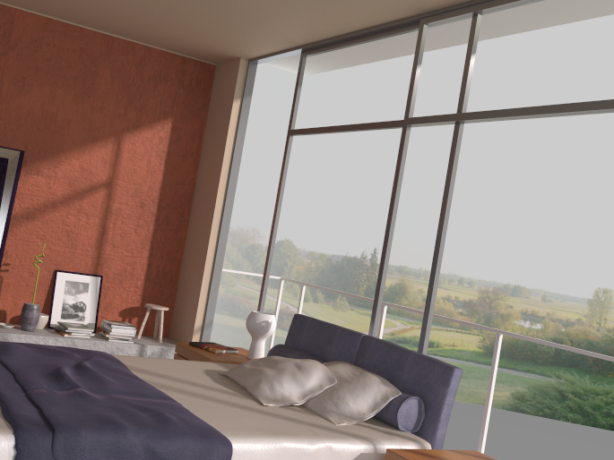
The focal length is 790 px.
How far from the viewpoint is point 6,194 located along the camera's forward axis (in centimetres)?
689

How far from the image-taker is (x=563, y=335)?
23.5 m

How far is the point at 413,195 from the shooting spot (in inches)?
956

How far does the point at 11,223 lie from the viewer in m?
7.32

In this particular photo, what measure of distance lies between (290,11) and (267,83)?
19.4m

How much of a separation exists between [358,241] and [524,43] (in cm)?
781

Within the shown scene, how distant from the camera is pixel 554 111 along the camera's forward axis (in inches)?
172

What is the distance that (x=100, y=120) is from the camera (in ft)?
25.2

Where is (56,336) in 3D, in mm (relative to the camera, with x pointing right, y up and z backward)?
(-2247, -950, -7105)

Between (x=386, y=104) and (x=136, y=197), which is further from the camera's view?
(x=386, y=104)

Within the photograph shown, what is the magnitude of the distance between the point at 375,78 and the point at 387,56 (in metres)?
18.2

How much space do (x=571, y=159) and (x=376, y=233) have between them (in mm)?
6187

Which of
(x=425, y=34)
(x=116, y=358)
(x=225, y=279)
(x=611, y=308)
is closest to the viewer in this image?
(x=116, y=358)

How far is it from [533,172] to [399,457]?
70.1 ft

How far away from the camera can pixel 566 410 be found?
2337 cm

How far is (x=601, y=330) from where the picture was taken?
76.5ft

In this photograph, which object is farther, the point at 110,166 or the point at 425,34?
the point at 110,166

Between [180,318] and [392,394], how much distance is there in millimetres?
4206

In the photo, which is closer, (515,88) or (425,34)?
(425,34)

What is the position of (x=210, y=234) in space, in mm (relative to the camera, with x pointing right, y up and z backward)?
(-942, -47, -7724)

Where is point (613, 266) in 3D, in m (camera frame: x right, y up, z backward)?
(8.97, -1.06, -23.36)

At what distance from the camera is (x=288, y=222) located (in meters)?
24.8

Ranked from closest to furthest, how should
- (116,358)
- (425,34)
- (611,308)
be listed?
(116,358)
(425,34)
(611,308)
